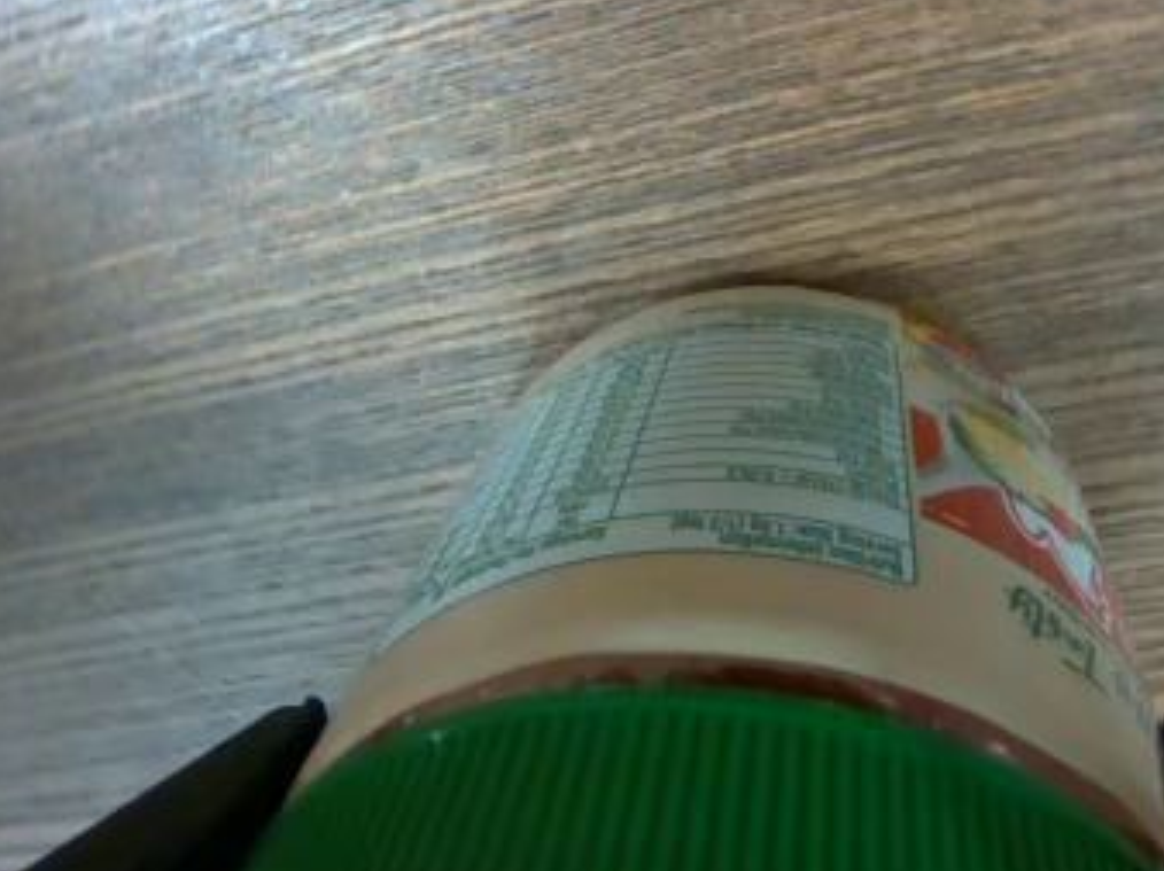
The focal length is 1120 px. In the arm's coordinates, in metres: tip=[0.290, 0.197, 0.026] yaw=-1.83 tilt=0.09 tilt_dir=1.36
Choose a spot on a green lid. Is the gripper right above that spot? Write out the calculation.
Green lid: pixel (607, 834)
Where the gripper would land: (769, 522)
Offset right in the image ≈ -0.003 m
Offset up in the image ≈ 0.027 m (measured parallel to the ground, though from here the point appears below the landing spot)
Image right, in the arm's axes = (cos(yaw), sin(yaw)) = (cos(-1.83), sin(-1.83)) = (-0.256, -0.967)
Image up, in the arm's axes = (-sin(yaw), cos(yaw)) = (0.967, -0.256)
Move = offset right · image right + offset up · image up = -0.003 · (-0.256, -0.967) + 0.027 · (0.967, -0.256) = (0.027, -0.004) m
New position = tip + move = (0.290, 0.197) + (0.027, -0.004) = (0.317, 0.193) m
Length of the move = √(0.027² + (-0.004)²) = 0.027 m
Lined up (within 0.02 m)? 0.027 ≥ 0.02, so no
